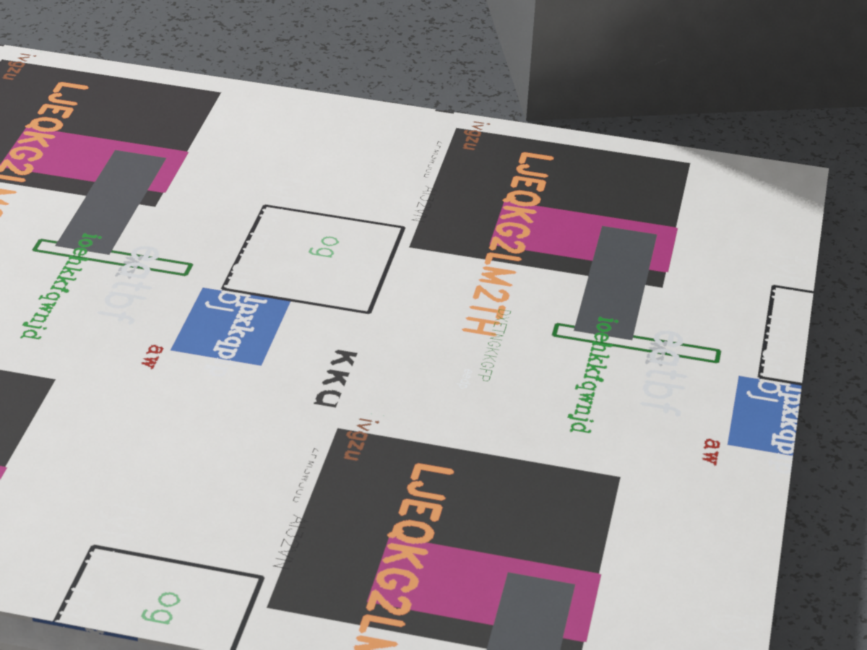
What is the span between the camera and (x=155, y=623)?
0.342 m

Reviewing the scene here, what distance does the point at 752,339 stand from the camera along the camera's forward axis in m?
0.408

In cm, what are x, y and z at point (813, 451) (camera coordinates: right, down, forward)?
(7.1, 2.4, 39.9)

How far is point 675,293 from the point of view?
1.376 ft

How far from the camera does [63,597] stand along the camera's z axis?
1.135 ft

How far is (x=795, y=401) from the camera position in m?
0.394

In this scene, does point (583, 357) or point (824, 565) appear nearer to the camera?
point (824, 565)

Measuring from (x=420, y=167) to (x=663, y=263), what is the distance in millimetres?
59

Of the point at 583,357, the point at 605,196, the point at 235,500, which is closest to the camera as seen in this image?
the point at 235,500

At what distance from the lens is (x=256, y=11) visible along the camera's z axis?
522 millimetres

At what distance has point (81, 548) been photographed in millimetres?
355

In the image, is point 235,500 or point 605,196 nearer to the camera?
point 235,500

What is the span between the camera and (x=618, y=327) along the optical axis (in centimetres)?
41.0

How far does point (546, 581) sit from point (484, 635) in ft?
0.055

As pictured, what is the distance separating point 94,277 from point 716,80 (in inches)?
6.19

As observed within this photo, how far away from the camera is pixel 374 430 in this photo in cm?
38.2

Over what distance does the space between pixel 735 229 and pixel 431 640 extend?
0.135 meters

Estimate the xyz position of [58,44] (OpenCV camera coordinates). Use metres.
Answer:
(-0.089, -0.067, 0.506)

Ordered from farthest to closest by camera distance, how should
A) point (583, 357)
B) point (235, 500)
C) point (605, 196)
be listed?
point (605, 196) → point (583, 357) → point (235, 500)

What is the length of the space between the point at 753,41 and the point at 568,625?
0.185 metres

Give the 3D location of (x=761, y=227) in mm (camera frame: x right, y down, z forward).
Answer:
(68, -20, 439)

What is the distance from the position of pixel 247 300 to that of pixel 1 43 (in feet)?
0.428

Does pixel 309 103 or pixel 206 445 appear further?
pixel 309 103
